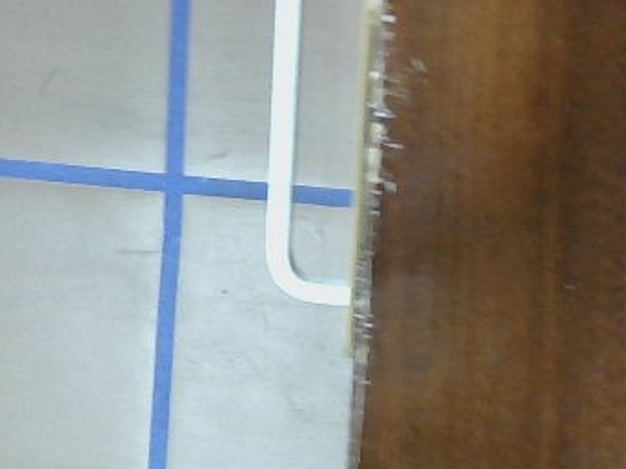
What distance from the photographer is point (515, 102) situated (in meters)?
0.244

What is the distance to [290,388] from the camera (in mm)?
482

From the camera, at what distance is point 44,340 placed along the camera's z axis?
1.597 feet

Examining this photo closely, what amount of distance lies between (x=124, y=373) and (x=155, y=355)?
21 millimetres

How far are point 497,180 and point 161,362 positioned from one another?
289 millimetres

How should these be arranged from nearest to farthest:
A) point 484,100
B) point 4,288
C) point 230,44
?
1. point 484,100
2. point 230,44
3. point 4,288

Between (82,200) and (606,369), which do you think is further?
(82,200)

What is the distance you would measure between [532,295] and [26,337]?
32.8 cm

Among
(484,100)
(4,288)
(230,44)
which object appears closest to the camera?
(484,100)

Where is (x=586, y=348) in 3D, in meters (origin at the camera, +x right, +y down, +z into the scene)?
(0.084, 0.035, 0.256)

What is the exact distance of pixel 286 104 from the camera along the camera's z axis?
0.457m

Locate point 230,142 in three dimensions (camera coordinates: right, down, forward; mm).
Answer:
(-45, -50, 462)

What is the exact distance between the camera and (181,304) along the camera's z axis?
0.478 metres

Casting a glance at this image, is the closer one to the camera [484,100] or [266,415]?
[484,100]

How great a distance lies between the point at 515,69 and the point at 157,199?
27.1 centimetres

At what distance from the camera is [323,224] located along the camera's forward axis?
46.6cm

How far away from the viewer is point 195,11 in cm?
45.2

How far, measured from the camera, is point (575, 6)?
238 millimetres

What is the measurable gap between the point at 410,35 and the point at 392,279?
7.3cm

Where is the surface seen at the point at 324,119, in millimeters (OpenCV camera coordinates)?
(6, -63, 456)

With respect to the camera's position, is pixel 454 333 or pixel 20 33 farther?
pixel 20 33

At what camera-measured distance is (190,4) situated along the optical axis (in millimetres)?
451

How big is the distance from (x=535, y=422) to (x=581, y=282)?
46 mm
